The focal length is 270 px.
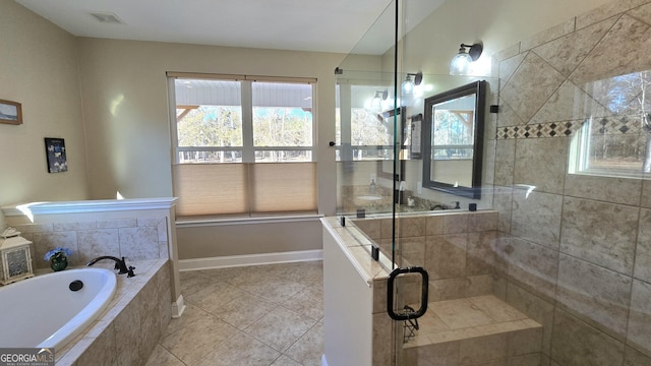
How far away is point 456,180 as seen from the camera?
2219 mm

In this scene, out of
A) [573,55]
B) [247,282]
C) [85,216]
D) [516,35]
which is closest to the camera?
[573,55]

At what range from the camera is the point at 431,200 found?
2.31 metres

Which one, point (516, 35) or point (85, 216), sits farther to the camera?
point (85, 216)

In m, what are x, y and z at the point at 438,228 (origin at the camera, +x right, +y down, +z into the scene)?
(0.81, 0.32, 1.96)

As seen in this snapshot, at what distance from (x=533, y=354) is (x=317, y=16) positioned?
10.00 ft

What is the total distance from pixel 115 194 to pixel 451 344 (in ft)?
12.0

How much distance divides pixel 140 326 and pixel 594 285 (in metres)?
2.73

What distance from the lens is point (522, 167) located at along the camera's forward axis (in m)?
1.78

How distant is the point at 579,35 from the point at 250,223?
3.34 metres

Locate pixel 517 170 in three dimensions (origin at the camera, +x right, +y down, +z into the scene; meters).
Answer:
(1.27, -0.08, 1.82)

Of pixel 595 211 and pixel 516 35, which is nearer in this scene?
pixel 595 211

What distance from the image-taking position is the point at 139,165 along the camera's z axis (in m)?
3.23

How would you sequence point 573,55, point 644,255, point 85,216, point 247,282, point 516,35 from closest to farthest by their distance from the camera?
point 644,255 < point 573,55 < point 516,35 < point 85,216 < point 247,282

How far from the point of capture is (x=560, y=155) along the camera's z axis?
155cm

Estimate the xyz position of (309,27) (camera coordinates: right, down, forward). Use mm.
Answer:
(-163, -1603, 2836)

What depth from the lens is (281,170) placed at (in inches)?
141

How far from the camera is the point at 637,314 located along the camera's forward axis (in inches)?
48.3

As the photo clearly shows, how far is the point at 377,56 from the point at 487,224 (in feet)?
5.25

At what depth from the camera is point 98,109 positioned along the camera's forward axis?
3111 mm

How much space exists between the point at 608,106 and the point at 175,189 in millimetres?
3829

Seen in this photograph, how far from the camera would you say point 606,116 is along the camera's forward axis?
1330mm

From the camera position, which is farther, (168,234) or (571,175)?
(168,234)
